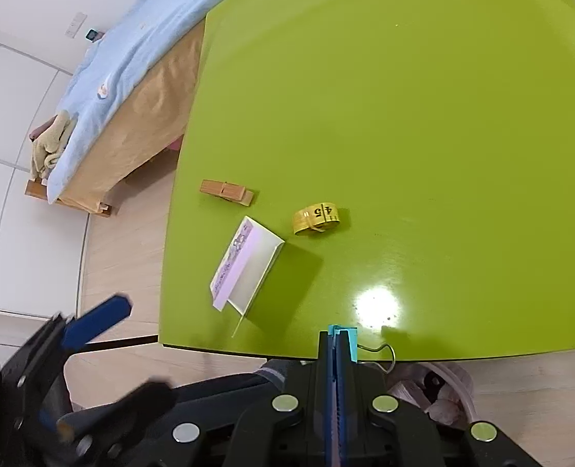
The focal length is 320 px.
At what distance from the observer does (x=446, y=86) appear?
170mm

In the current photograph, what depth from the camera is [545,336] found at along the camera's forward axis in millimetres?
105

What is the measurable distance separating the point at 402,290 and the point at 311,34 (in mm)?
258

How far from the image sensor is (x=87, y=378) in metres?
1.437

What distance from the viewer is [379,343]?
0.516ft

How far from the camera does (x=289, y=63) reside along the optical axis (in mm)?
275

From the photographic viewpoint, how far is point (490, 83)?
152 millimetres

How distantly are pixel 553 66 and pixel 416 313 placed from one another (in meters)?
0.184

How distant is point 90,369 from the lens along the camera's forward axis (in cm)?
141.9

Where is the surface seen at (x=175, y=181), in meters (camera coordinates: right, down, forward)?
(-0.129, -0.060, 0.343)

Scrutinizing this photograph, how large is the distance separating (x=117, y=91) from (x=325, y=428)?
3.003 feet

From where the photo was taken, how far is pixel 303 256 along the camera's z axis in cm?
20.4

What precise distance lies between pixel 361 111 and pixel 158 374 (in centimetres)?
106.8

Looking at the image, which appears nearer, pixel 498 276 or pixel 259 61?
pixel 498 276

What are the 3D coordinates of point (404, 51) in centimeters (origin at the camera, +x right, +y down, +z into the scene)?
(8.2, -14.0, 19.8)

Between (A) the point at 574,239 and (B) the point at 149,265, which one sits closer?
(A) the point at 574,239

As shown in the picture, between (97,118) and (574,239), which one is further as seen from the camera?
(97,118)

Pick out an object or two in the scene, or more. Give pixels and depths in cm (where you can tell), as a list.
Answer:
- green table (432, 110): 17.3 cm
- teal binder clip (353, 352)
